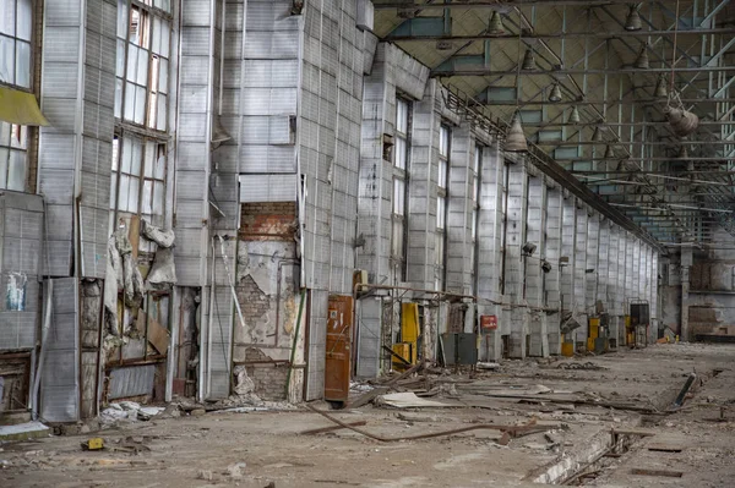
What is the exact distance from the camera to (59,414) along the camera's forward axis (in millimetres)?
14141

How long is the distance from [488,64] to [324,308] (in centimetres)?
1279

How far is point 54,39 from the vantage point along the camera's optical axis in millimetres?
14320

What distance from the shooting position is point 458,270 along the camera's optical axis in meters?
33.5

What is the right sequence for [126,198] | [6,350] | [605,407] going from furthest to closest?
[605,407] > [126,198] > [6,350]

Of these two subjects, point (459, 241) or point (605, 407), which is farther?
point (459, 241)

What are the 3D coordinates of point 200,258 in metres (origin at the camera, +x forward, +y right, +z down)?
(17.92, -2.84, 0.25)

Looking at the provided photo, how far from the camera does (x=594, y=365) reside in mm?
39312

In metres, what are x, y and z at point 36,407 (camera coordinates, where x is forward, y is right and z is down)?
(14.10, -4.42, 2.19)

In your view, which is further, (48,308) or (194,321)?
(194,321)

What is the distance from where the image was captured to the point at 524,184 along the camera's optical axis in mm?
41219

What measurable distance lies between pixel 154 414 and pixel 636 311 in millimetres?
53474

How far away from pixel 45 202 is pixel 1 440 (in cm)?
330

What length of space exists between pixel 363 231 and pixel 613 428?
35.7 feet

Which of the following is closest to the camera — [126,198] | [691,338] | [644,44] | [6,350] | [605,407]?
[6,350]

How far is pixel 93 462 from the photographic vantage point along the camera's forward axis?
444 inches

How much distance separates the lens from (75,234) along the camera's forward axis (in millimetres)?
14352

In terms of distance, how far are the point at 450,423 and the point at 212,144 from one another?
20.6ft

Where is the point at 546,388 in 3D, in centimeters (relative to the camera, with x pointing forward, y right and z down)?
(2428, 412, 332)

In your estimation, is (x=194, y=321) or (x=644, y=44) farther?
(x=644, y=44)

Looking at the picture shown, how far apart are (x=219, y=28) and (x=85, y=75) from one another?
4.35m

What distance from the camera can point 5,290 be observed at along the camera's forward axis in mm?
13578

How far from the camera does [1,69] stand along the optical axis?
539 inches
